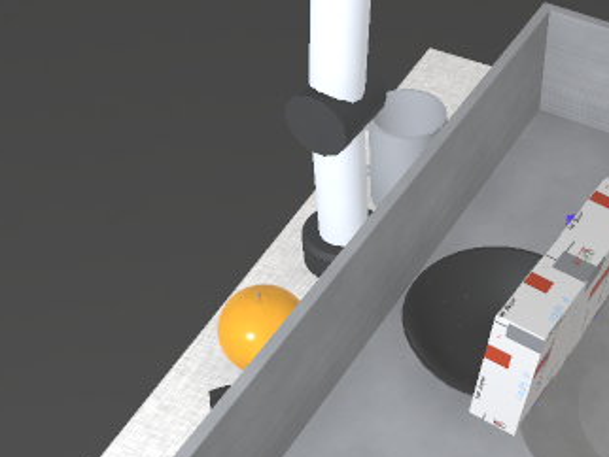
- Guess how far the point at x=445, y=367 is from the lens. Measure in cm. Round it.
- 92 centimeters
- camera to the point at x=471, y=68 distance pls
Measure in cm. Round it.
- 121 centimeters
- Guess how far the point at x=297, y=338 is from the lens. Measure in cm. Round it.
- 83 centimeters
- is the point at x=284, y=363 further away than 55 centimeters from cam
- yes
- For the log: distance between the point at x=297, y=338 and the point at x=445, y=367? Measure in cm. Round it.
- 15 centimeters
